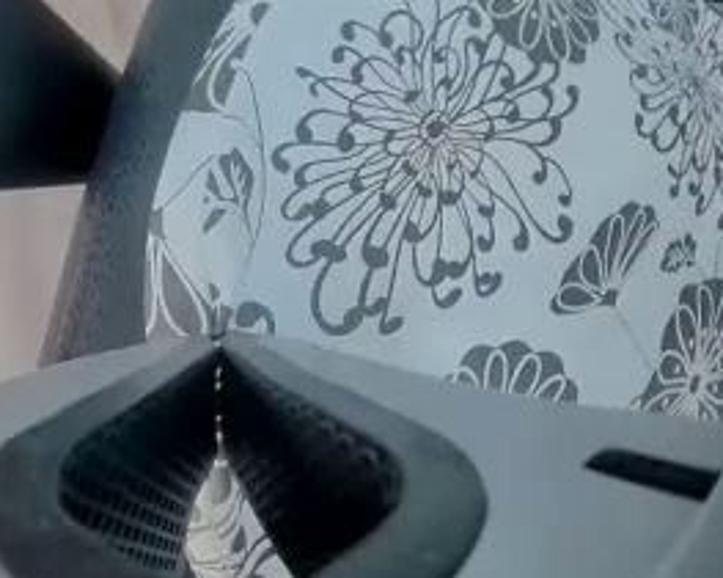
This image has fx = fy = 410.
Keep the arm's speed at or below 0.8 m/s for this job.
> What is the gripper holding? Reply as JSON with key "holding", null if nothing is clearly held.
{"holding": null}
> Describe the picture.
A gripper with dark, ridged inner pads is seen close up in front of a pale surface printed with grey flowers.
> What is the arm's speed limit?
The arm's speed limit is 0.8 m/s.
> Please report the distance between the lens and the spot at (496, 155). Answer in mm. Return JSON.
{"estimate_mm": 159}
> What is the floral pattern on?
A pale, light-blue-looking surface
> Along the viewing direction, how far away is the spot at (353, 367)? Answer in mm. Return JSON.
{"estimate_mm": 103}
> How far back from the lens is the spot at (490, 72)? Answer in mm. Return JSON.
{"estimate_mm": 157}
> Where along the depth axis is the spot at (243, 400), counting from the camera? Answer in mm. Return JSON.
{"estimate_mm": 106}
